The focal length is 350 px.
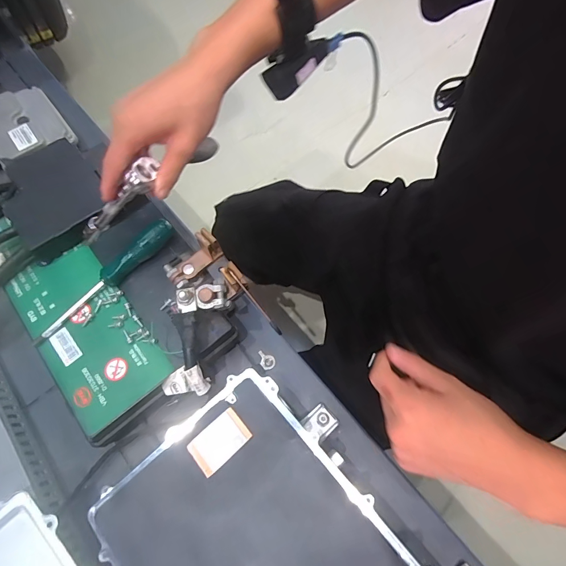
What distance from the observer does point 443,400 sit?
0.258 meters

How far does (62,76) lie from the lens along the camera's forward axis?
115.1 cm

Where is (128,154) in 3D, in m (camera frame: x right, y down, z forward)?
(-0.131, -0.109, 0.296)

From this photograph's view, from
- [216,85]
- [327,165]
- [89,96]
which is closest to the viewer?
[216,85]

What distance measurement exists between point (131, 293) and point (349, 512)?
318 millimetres

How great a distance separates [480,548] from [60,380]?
0.778 metres

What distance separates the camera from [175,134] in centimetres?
29.9

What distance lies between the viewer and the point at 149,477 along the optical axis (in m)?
0.316

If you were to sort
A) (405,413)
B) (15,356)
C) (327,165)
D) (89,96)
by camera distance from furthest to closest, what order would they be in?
1. (89,96)
2. (327,165)
3. (15,356)
4. (405,413)

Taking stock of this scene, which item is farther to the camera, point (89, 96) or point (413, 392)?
point (89, 96)

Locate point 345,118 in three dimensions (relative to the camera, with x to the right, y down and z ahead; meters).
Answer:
(0.178, -0.469, 0.999)

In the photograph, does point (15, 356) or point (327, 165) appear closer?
point (15, 356)

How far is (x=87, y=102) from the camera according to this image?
1.139m

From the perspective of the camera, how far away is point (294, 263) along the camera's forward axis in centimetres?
54.7

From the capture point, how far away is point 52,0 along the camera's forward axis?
0.891 meters

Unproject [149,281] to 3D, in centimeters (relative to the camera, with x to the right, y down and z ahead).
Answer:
(-15.8, -0.2, 41.5)

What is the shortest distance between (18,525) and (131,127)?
36.5 centimetres

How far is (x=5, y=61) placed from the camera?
0.690 meters

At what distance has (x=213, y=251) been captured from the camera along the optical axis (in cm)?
40.5

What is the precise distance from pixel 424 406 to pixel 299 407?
186 millimetres

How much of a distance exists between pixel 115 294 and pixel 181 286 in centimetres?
8.2

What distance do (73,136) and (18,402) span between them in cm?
40.9

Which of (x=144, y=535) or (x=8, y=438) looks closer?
(x=144, y=535)
